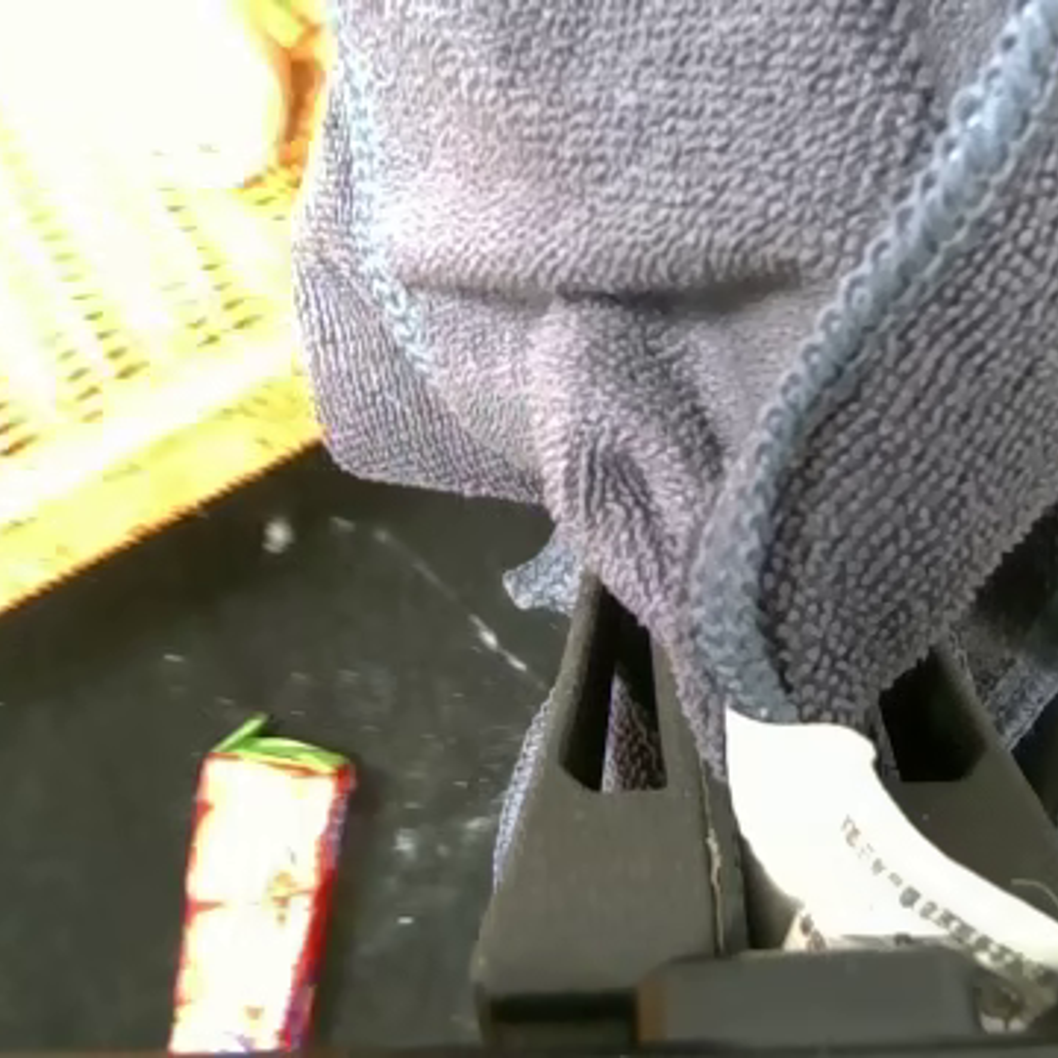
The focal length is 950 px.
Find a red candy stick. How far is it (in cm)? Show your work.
Location: (263, 900)
Opposite edges: (186, 881), (331, 902)
Size in the image = √((331 - 186)² + (902 - 881)²) = 147 px
Actual size ≈ 3.3 cm
Depth = focal length · actual size / size in the image = 950 · 3.3 / 147 = 21.3 cm
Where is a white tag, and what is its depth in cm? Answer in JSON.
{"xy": [886, 853], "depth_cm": 6.8}
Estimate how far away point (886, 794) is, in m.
0.070
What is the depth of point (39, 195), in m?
0.223
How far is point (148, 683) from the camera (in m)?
0.230
